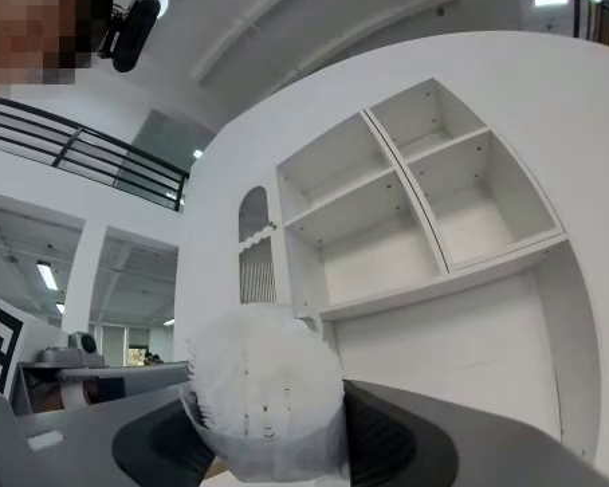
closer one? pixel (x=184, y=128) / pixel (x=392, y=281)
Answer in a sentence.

Pixel (x=392, y=281) is nearer the lens.

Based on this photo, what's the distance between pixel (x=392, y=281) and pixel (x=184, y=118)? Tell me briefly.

~3.7 metres

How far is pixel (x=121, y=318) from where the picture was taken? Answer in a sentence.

The camera is 4.1 metres from pixel (x=121, y=318).

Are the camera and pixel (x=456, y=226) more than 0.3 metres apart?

Yes.

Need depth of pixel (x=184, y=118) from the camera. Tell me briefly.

Somewhere near 2.7 metres.

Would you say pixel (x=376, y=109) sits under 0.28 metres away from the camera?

No.

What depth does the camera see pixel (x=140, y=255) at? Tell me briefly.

About 2.1 metres.

